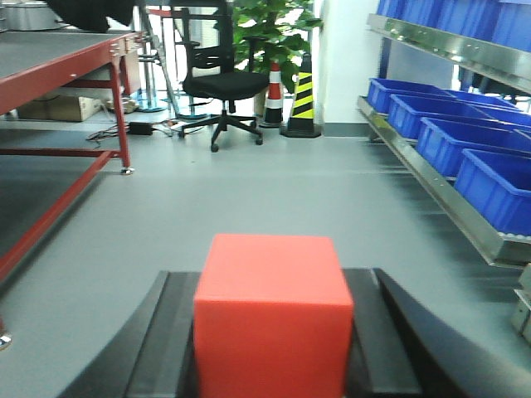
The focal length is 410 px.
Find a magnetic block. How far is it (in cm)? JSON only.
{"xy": [274, 306], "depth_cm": 8.4}
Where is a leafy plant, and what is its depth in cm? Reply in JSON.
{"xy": [262, 16], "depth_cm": 319.5}
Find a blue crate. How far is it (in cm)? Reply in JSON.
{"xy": [493, 180], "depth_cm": 139.5}
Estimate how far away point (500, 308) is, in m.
1.52
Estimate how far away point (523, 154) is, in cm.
162.0
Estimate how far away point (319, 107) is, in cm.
342.2
